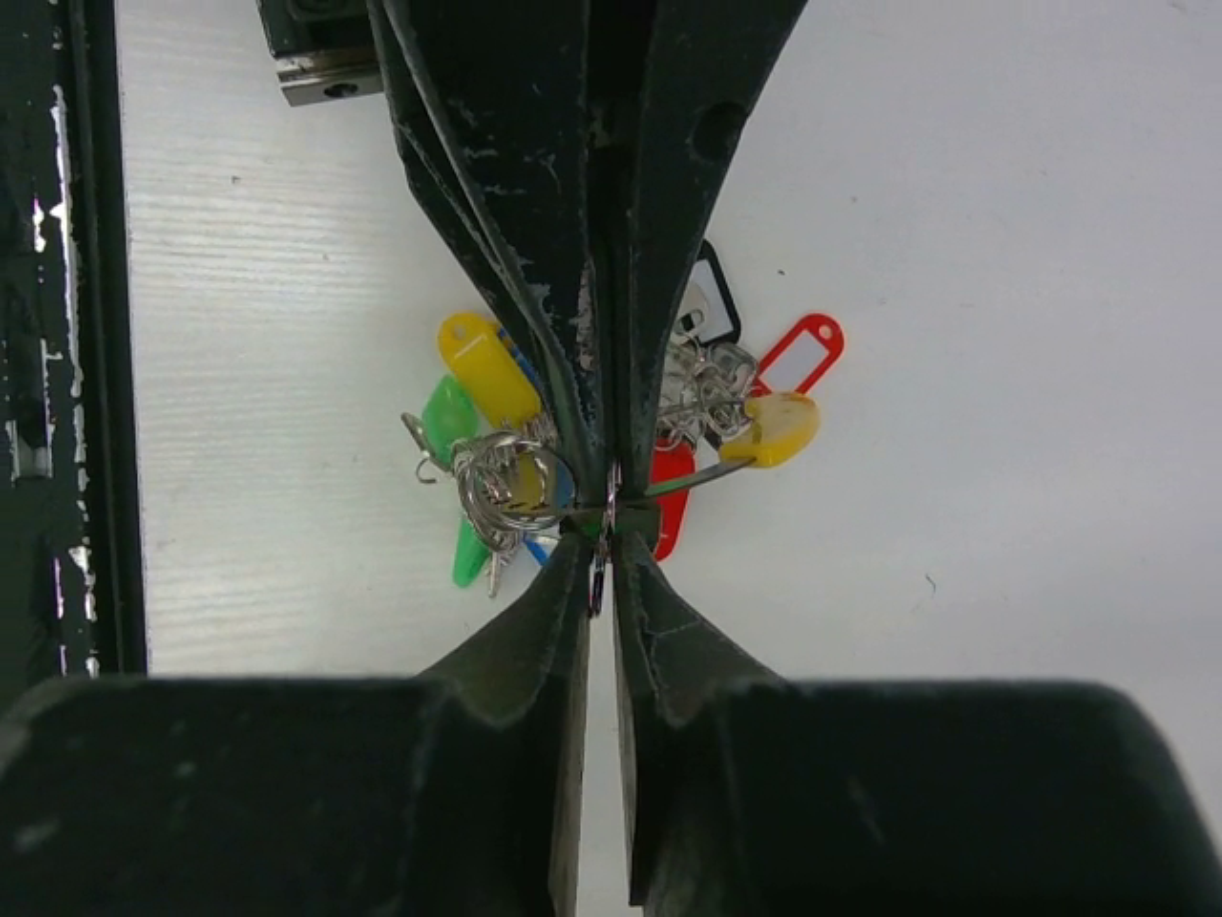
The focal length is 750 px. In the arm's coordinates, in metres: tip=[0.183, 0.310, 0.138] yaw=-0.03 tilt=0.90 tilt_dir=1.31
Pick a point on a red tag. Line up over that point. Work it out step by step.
Red tag: at (804, 354)
Going straight down, the gripper lands at: (601, 545)
Error right in the image ≈ 0.121 m
Error up in the image ≈ 0.057 m
Image right, in the arm's axes = (cos(yaw), sin(yaw)) = (cos(-0.03), sin(-0.03)) = (1.000, -0.030)
Image up, in the arm's axes = (-sin(yaw), cos(yaw)) = (0.030, 1.000)
Move = error right · image right + error up · image up = 0.121 · (1.000, -0.030) + 0.057 · (0.030, 1.000) = (0.123, 0.053) m
New position = tip + move = (0.183, 0.310) + (0.123, 0.053) = (0.306, 0.363) m
Length of the move = √(0.123² + 0.053²) = 0.134 m
Lined up before the move (within 0.02 m)? 0.134 ≥ 0.02, so no
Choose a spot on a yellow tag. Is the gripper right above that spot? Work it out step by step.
Yellow tag: at (478, 358)
Going straight down, the gripper lands at: (601, 545)
Error right in the image ≈ -0.012 m
Error up in the image ≈ 0.050 m
Image right, in the arm's axes = (cos(yaw), sin(yaw)) = (cos(-0.03), sin(-0.03)) = (1.000, -0.030)
Image up, in the arm's axes = (-sin(yaw), cos(yaw)) = (0.030, 1.000)
Move = error right · image right + error up · image up = -0.012 · (1.000, -0.030) + 0.050 · (0.030, 1.000) = (-0.011, 0.050) m
New position = tip + move = (0.183, 0.310) + (-0.011, 0.050) = (0.172, 0.360) m
Length of the move = √((-0.011)² + 0.050²) = 0.051 m
Lined up (within 0.02 m)? 0.051 ≥ 0.02, so no
